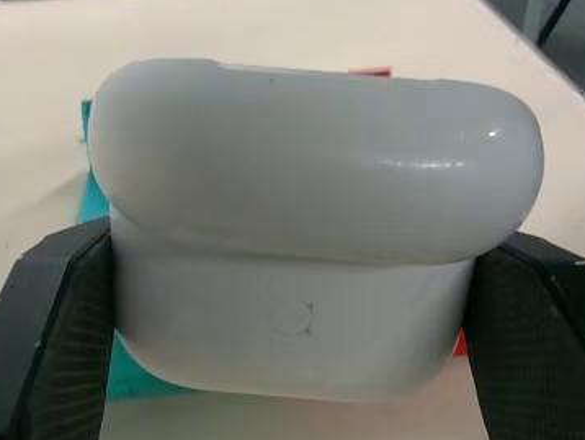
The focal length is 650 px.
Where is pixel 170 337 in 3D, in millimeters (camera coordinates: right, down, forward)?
(-18, 17, 90)

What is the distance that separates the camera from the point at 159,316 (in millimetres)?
89

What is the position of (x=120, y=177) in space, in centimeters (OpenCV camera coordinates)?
(-2.2, -0.5, 7.8)

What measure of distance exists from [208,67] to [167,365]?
4.3cm

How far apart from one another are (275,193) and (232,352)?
26 mm

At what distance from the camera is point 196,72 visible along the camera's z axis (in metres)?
0.081

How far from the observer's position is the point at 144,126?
76 millimetres

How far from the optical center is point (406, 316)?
0.088 m

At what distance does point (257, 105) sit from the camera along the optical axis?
78 millimetres

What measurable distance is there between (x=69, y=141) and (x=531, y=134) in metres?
0.306

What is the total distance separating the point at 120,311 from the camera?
0.301 feet

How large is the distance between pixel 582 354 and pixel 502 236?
0.065ft

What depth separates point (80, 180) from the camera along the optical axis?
310 millimetres

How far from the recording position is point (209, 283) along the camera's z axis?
0.086 meters

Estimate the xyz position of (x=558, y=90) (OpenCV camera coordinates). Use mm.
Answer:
(159, -79, 393)

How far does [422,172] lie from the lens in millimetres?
77

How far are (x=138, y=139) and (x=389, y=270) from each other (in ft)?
0.120
